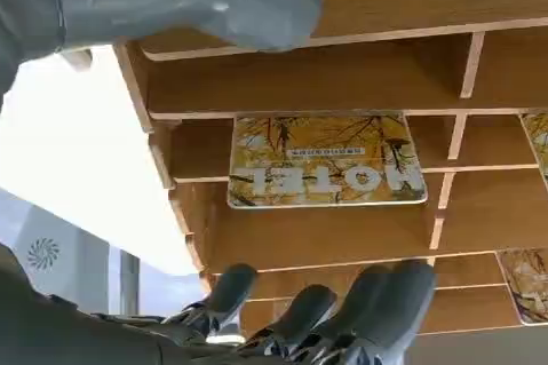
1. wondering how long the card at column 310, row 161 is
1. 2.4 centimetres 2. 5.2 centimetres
2
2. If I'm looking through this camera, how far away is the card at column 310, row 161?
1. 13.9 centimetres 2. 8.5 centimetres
1
